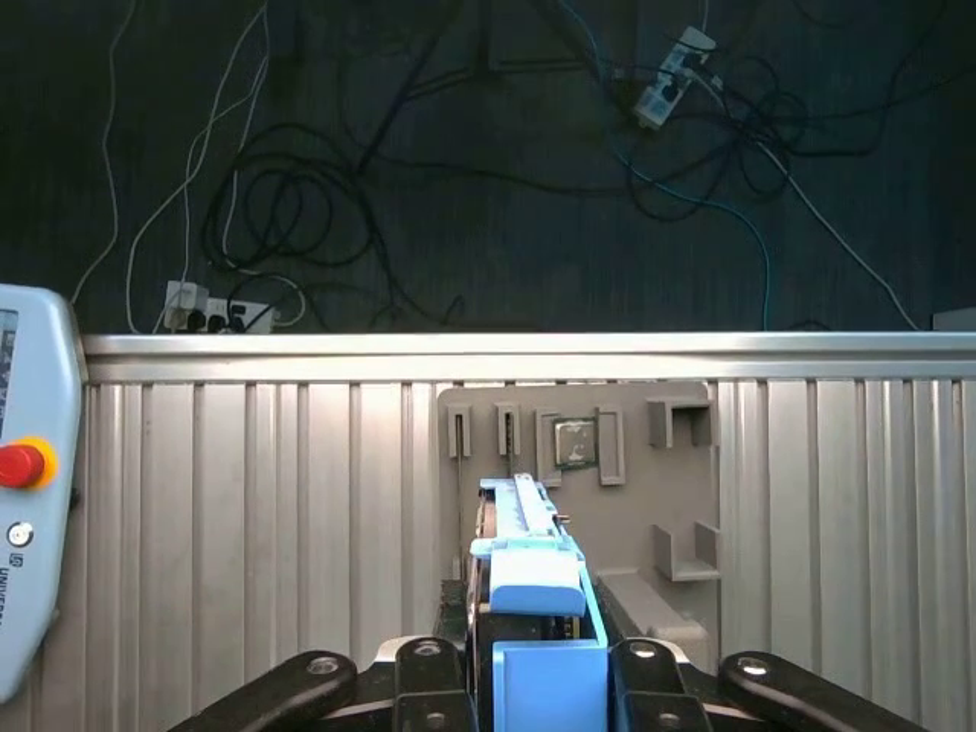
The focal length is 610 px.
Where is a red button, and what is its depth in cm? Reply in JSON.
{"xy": [23, 459], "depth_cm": 40.2}
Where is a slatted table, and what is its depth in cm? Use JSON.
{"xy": [246, 520], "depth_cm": 45.8}
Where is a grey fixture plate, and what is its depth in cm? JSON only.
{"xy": [610, 459], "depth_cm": 44.9}
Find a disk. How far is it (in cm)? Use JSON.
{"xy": [526, 557], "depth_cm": 13.1}
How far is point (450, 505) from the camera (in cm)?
45.5
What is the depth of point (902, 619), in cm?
46.8
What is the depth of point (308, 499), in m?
0.459
